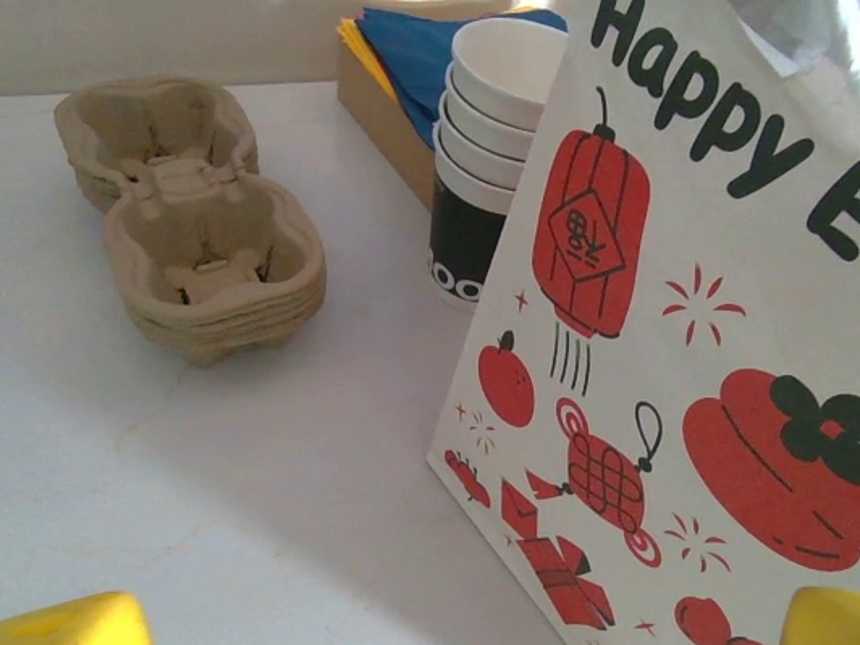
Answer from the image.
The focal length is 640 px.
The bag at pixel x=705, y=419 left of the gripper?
No.
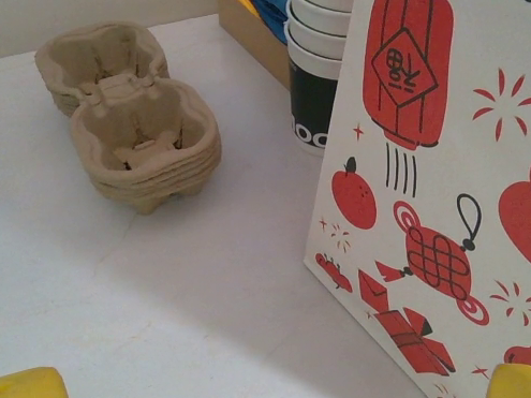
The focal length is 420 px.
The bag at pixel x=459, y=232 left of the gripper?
No.
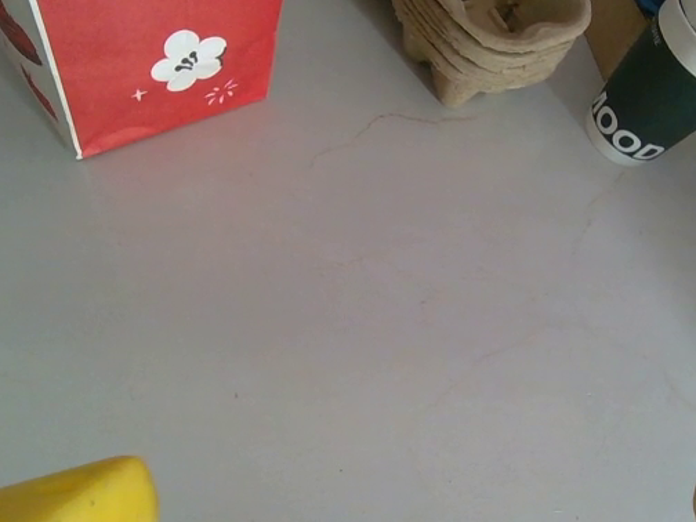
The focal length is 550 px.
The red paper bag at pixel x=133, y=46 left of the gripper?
Yes.
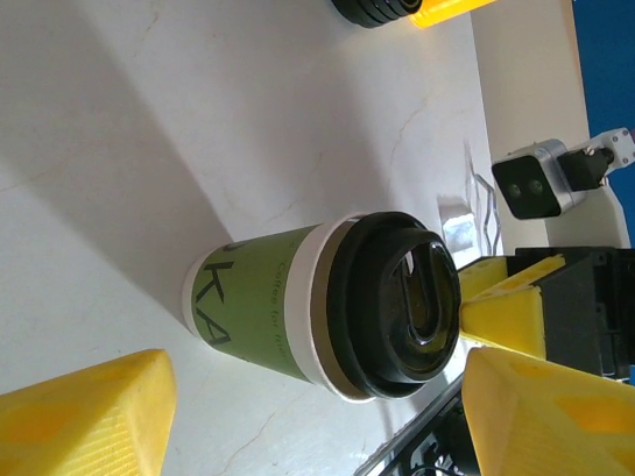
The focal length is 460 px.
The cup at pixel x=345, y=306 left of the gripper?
No.
